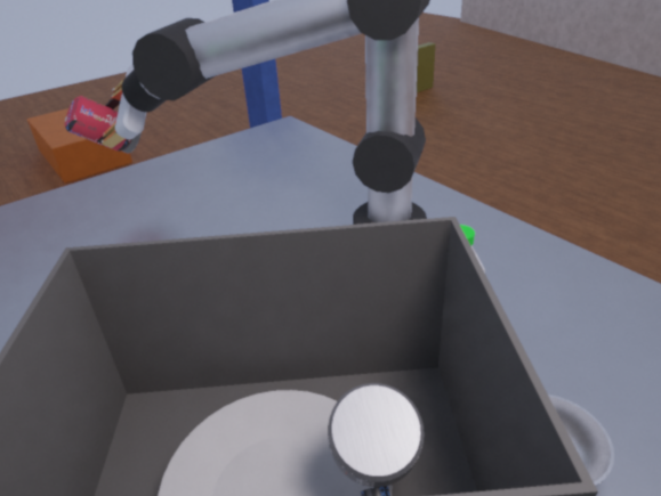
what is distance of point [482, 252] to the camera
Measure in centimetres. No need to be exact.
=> 86
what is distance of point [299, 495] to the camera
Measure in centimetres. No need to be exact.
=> 53
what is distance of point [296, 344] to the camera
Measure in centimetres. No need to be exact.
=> 62
